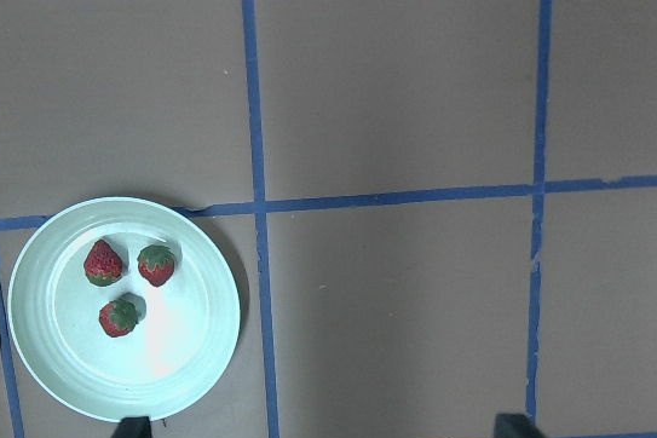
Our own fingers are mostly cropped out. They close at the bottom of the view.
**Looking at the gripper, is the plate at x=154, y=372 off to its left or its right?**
I'm going with left.

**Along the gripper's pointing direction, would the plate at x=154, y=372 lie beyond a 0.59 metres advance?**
no

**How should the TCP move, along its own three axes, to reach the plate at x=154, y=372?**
The gripper should go 0.133 metres left, 0.108 metres down and 0.334 metres forward.

